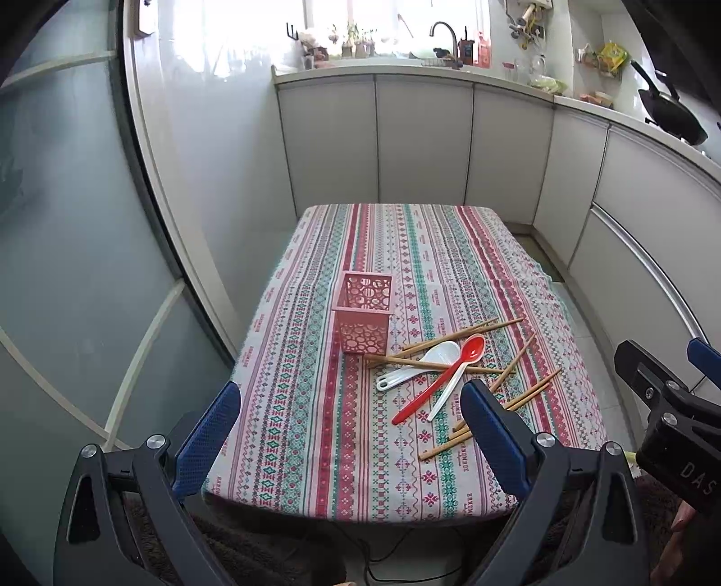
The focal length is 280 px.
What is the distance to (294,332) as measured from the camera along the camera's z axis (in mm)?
453

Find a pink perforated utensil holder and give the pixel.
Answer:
(364, 318)

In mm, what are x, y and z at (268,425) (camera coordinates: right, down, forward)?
(-112, 161, 334)

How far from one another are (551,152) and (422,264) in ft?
3.366

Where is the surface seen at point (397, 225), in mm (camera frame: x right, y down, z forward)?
(119, -209, 703)

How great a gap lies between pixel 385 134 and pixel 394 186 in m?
0.249

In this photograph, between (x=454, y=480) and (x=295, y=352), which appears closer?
(x=454, y=480)

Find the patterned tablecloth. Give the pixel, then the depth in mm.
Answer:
[316,442], 321 mm

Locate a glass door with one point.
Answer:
[68,226]

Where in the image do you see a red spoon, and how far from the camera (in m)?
[444, 379], 0.366 m

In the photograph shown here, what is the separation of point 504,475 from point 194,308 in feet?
1.542

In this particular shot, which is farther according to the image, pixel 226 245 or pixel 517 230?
pixel 517 230

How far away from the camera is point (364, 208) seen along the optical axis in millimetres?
786

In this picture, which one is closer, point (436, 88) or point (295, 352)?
point (295, 352)

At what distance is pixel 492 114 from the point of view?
851mm

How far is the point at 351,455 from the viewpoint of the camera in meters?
0.307

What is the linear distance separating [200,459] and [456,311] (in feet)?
1.530

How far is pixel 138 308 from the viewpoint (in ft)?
0.922

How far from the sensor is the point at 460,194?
1.142m

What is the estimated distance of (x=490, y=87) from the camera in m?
0.768

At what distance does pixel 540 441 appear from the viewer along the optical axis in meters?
0.064
